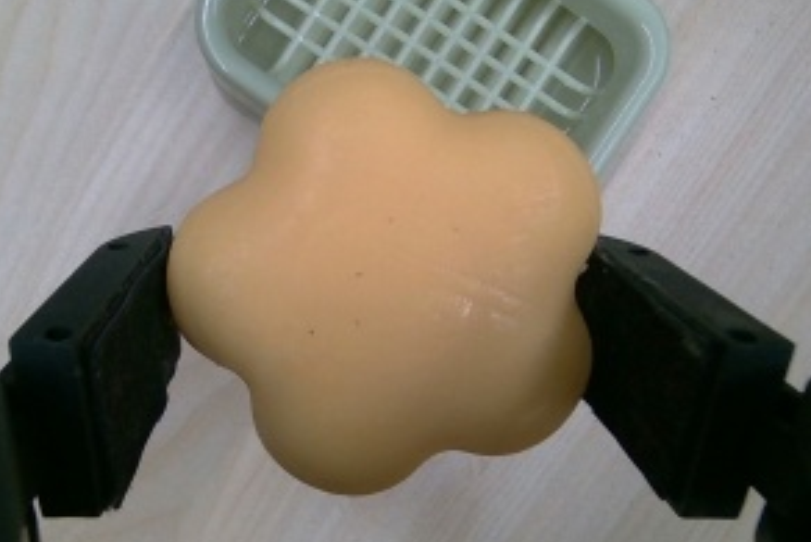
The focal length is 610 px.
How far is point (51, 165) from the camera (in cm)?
20.1
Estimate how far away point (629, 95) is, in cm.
16.8
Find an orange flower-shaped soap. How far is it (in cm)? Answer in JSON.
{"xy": [376, 265], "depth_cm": 7.4}
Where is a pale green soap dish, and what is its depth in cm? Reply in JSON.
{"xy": [512, 20], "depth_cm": 18.7}
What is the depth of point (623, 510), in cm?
20.5
